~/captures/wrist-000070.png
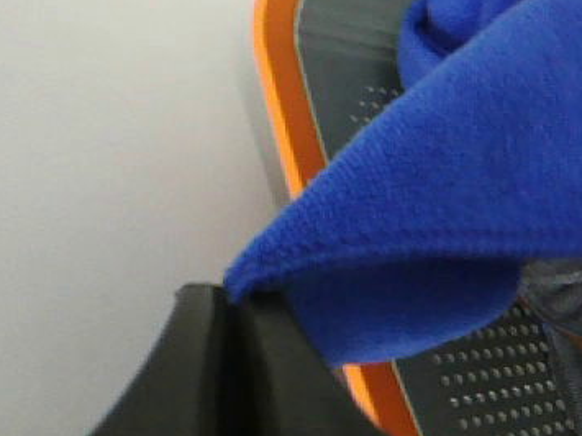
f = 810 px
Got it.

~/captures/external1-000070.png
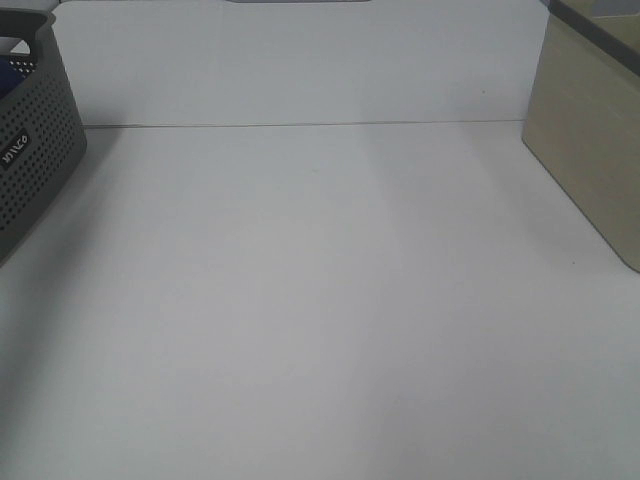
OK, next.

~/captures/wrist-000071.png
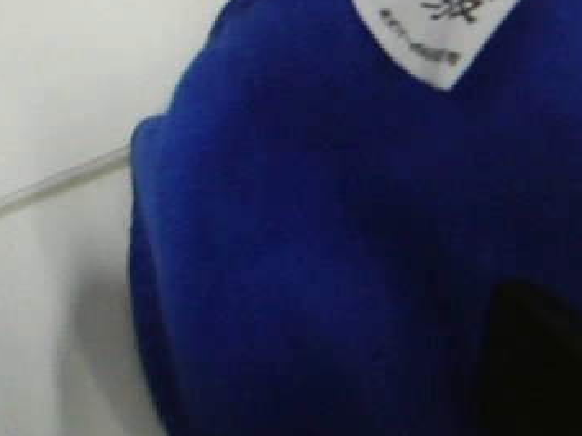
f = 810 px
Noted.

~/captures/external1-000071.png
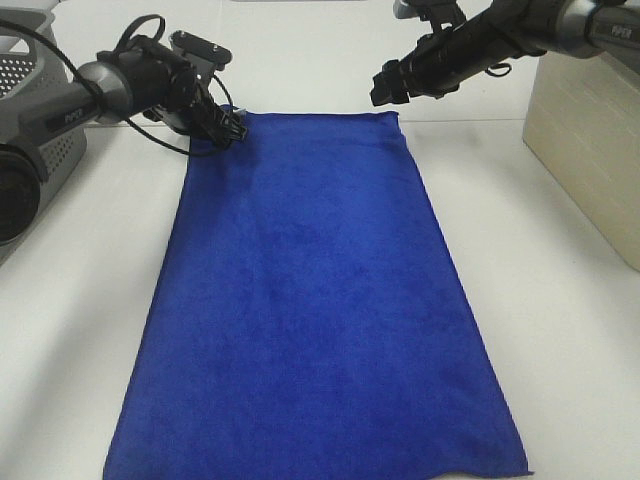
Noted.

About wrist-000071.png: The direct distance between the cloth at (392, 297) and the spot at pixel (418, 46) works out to 4.3 centimeters.
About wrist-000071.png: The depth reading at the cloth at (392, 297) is 13.8 centimeters.
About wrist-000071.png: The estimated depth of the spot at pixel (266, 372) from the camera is 13.6 centimeters.
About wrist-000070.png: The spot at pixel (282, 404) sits 8.6 centimeters from the camera.
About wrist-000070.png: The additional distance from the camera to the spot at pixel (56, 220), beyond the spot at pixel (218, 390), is 26.4 centimeters.
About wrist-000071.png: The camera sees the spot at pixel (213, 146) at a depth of 13.8 centimeters.
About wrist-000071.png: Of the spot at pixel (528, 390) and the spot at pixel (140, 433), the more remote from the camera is the spot at pixel (140, 433).
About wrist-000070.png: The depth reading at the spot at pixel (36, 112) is 37.5 centimeters.
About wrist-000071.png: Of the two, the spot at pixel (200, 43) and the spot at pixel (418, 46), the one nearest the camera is the spot at pixel (418, 46).
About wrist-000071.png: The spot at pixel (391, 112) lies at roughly 14.1 centimeters from the camera.
